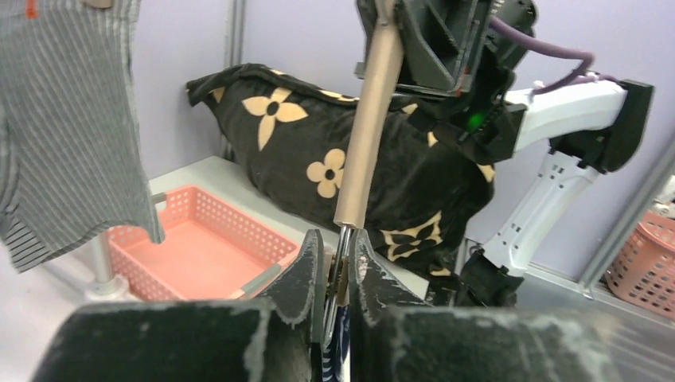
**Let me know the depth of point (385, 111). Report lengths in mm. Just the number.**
155

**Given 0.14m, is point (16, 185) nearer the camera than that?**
no

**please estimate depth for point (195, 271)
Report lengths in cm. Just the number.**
60.5

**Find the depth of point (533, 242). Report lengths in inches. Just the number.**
20.3

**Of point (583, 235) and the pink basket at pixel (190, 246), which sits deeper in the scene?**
point (583, 235)

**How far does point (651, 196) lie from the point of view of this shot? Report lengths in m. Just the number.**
0.698

